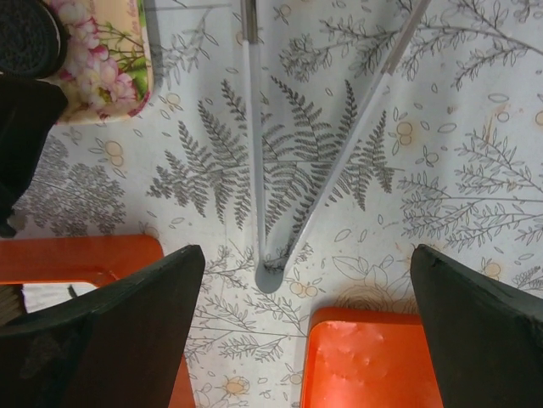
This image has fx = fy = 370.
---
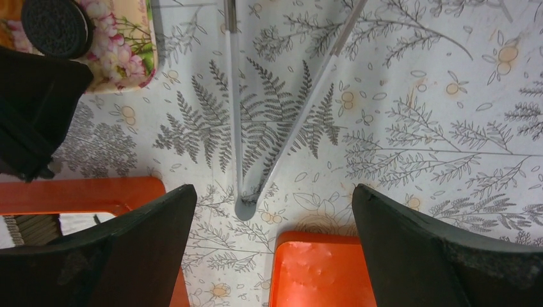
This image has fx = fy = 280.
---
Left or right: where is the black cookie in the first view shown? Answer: left
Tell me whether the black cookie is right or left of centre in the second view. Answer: left
